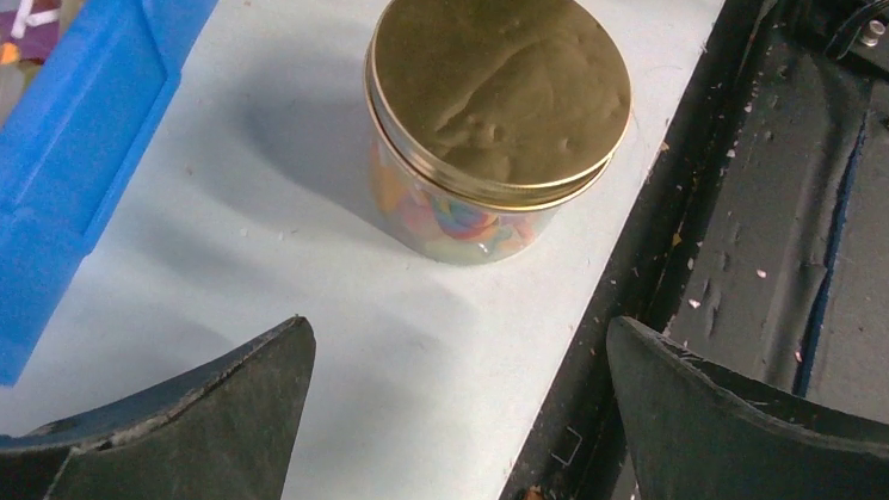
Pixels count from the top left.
[request] left or right of the gripper, the blue crate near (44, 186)? Tell me briefly.
[reply] Left.
[request] Does the TCP fall short of the gold lid after 3 centimeters along its heading?
[reply] yes
[request] The gold lid: left or right of the hand? Tell me briefly.
[reply] I'm going with right.
[request] How far forward, along the gripper's axis, is the blue crate from the tips of the jaws? Tell me briefly.
[reply] 2.2 centimeters in the pointing direction.
